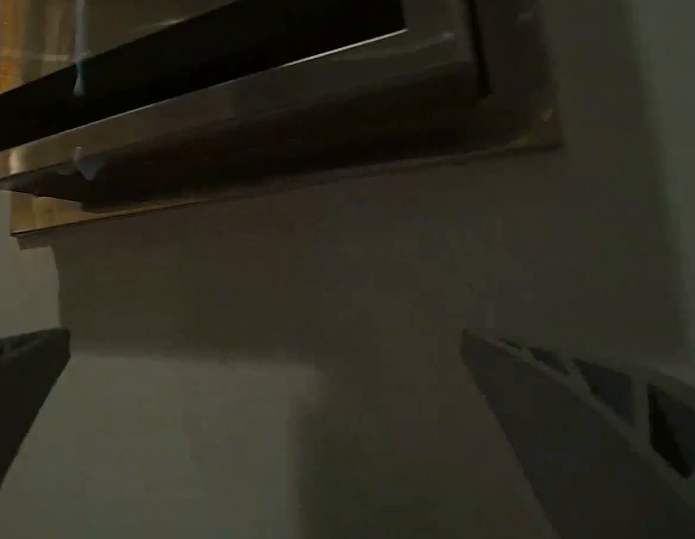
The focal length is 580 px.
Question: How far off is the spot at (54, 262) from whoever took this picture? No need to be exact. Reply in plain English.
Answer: From the lens, the spot at (54, 262) is about 35 cm away.

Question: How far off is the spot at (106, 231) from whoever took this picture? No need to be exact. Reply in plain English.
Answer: From the lens, the spot at (106, 231) is about 33 cm away.

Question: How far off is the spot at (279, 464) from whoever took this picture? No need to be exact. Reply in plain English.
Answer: From the lens, the spot at (279, 464) is about 27 cm away.

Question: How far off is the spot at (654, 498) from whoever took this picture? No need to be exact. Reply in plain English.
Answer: From the lens, the spot at (654, 498) is about 7 cm away.

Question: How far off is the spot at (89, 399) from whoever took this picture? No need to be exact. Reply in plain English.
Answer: From the lens, the spot at (89, 399) is about 33 cm away.

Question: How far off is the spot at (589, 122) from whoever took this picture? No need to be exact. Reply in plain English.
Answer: From the lens, the spot at (589, 122) is about 22 cm away.

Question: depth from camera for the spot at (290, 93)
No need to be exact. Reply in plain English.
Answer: From where the picture was taken, the spot at (290, 93) is about 21 cm away.

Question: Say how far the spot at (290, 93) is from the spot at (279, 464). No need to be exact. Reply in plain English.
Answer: The spot at (290, 93) and the spot at (279, 464) sit about 17 cm from each other.

